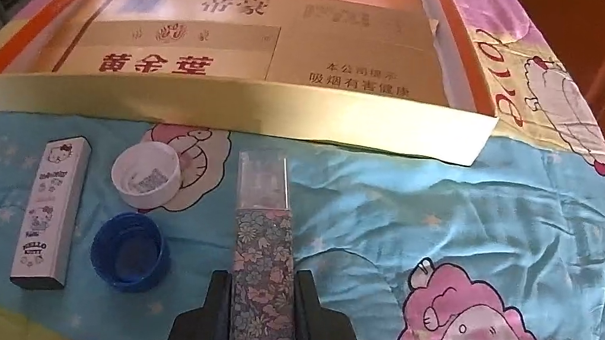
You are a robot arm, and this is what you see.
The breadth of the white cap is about 0.031 meters.
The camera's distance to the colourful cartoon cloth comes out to 0.128 meters.
